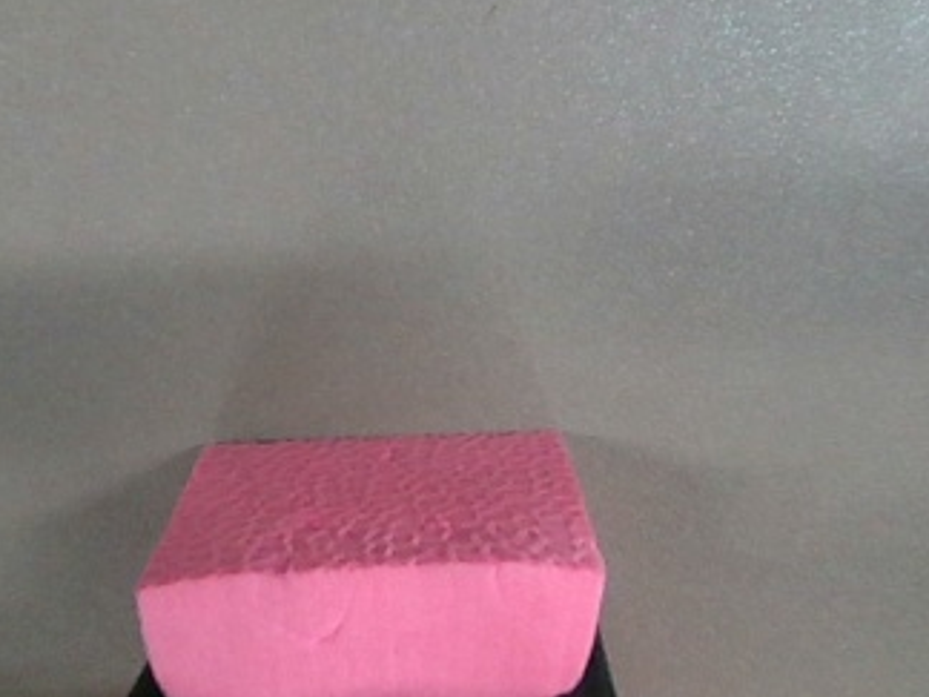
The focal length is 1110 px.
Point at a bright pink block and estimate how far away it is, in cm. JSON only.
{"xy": [374, 609], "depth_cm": 13.0}
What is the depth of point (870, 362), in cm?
18.6
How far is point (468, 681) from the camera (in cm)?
13.2
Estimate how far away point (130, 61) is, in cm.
18.1
